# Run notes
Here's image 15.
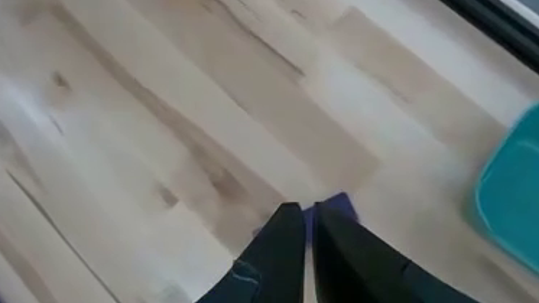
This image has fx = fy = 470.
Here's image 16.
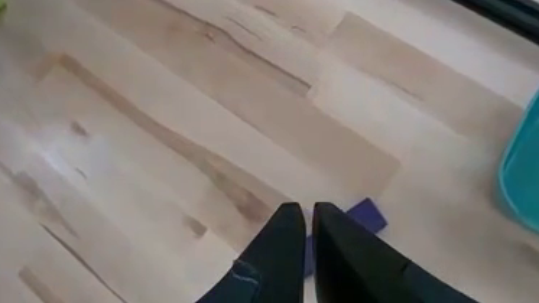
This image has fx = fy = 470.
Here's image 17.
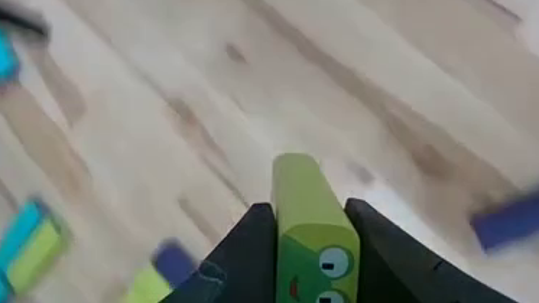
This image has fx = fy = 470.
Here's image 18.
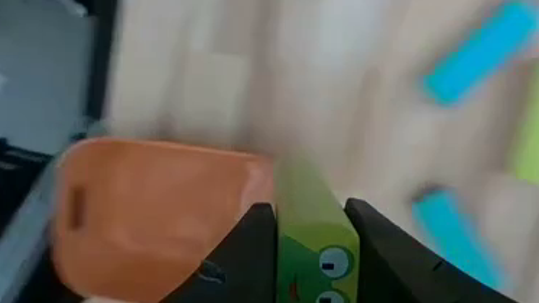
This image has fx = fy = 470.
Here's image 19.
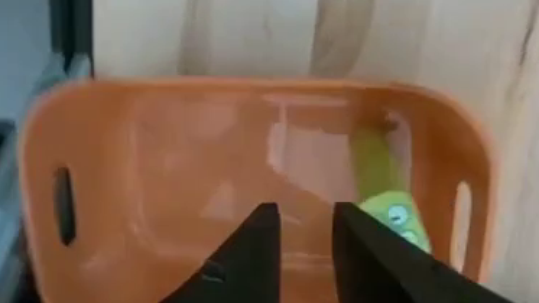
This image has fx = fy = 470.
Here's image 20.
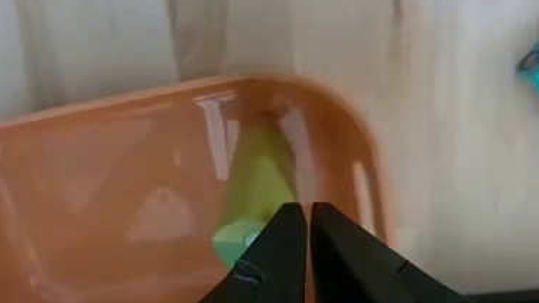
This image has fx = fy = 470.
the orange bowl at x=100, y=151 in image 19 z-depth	20.2 centimeters.
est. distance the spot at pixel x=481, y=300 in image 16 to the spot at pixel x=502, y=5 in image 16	22.7 centimeters.
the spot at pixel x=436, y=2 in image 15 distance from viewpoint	39.8 centimeters.
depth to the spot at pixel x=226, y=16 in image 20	16.9 centimeters.
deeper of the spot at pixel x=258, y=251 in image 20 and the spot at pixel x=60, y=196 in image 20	The spot at pixel x=60, y=196 in image 20.
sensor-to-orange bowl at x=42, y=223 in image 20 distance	19.4 centimeters.
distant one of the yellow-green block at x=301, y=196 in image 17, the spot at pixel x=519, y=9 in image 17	The spot at pixel x=519, y=9 in image 17.
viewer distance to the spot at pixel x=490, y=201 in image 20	19.4 centimeters.
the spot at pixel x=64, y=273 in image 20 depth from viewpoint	20.1 centimeters.
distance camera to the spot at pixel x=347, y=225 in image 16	9.2 centimeters.
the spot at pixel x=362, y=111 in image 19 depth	19.5 centimeters.
